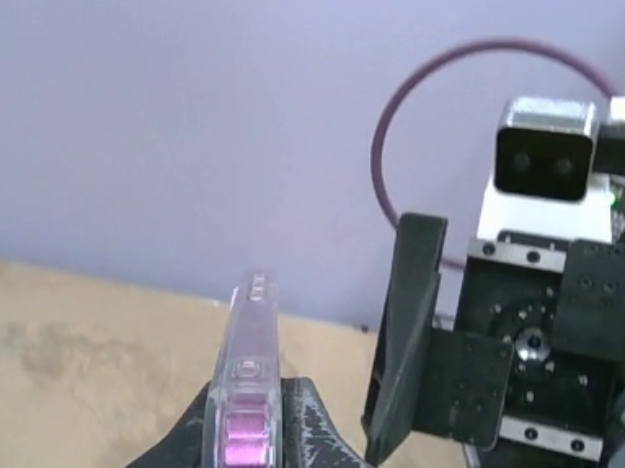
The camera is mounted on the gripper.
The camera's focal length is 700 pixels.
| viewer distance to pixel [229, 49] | 73.4 centimetres |
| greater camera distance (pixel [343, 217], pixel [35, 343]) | pixel [343, 217] |
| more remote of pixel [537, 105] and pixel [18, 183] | pixel [18, 183] |
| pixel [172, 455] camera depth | 10.0 centimetres |
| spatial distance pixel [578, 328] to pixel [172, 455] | 24.2 centimetres |
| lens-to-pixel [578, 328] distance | 30.1 centimetres |
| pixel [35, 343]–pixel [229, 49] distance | 35.2 centimetres |
